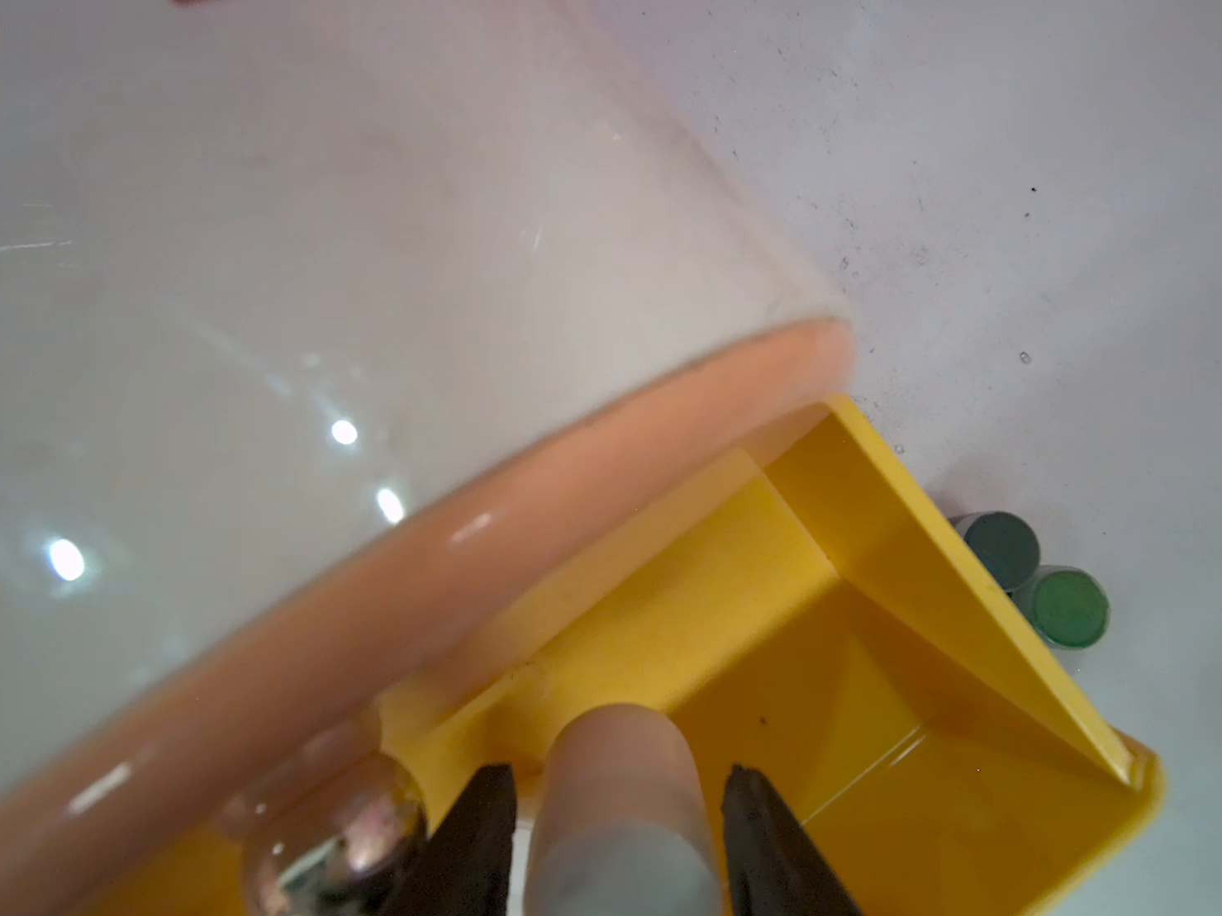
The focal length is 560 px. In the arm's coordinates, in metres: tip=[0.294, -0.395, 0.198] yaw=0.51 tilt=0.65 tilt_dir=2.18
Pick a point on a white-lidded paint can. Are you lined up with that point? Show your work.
White-lidded paint can: pixel (620, 892)
Going straight down, the gripper lands at: (616, 799)
Offset right in the picture ≈ 0.002 m
Offset up in the picture ≈ -0.007 m
Picture right, in the arm's axes = (cos(yaw), sin(yaw)) = (cos(0.51), sin(0.51)) = (0.873, 0.488)
Picture up, in the arm's axes = (-sin(yaw), cos(yaw)) = (-0.488, 0.873)
Move = offset right × picture right + offset up × picture up = 0.002 × (0.873, 0.488) + (-0.007) × (-0.488, 0.873) = (0.005, -0.005) m
New position = tip + move = (0.294, -0.395) + (0.005, -0.005) = (0.299, -0.400) m
Distance to move = √(0.005² + (-0.005)²) = 0.007 m
Lined up (within 0.02 m)? 0.007 < 0.02, so yes
